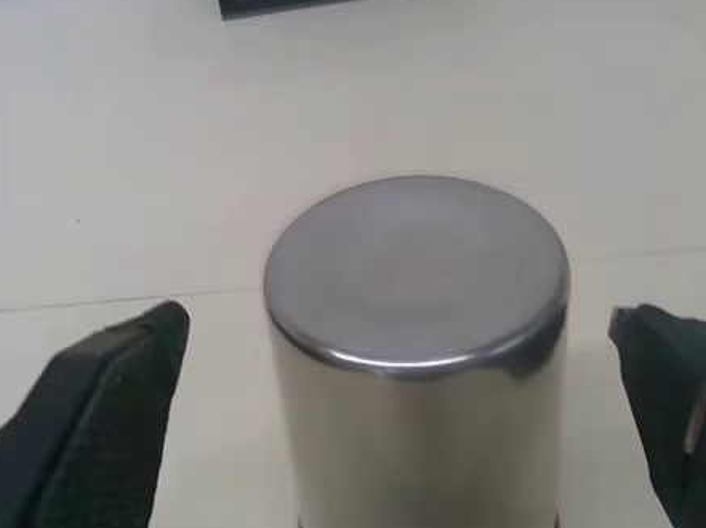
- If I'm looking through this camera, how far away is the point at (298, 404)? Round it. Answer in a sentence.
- The point at (298, 404) sits 10 cm from the camera.
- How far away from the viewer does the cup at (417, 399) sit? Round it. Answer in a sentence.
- The cup at (417, 399) appears at a camera distance of 8 cm.
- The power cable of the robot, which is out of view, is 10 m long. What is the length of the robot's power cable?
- 10 m
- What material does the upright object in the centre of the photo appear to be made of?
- It appears to be made of shiny metal, possibly stainless steel.
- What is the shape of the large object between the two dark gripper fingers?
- It is roughly cylindrical.
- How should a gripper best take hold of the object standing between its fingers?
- It should close its fingers evenly on opposite sides of the object and grip firmly enough to prevent the smooth surface from slipping.
